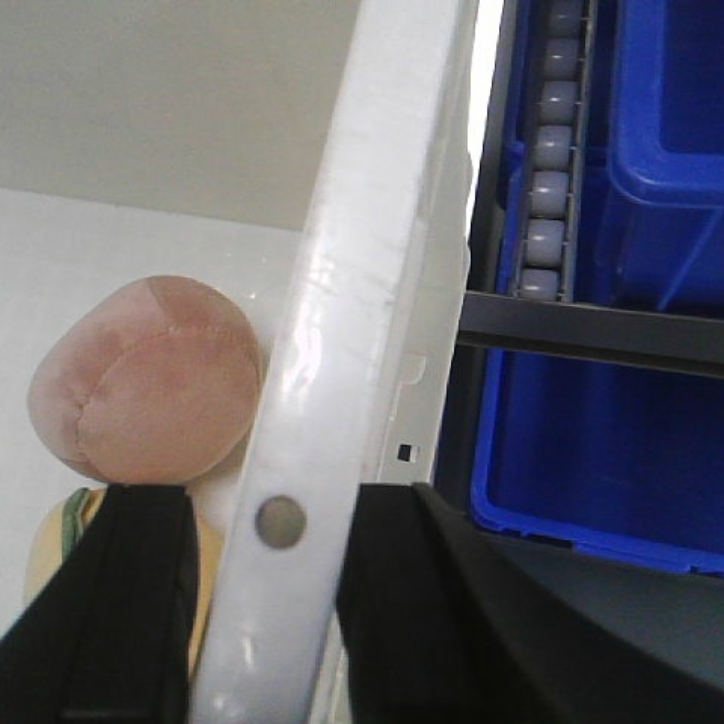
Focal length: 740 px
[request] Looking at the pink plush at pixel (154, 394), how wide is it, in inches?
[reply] The breadth of the pink plush at pixel (154, 394) is about 3.6in.
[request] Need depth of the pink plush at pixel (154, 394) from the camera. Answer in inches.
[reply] Measured from the camera, the pink plush at pixel (154, 394) is 10.9in away.
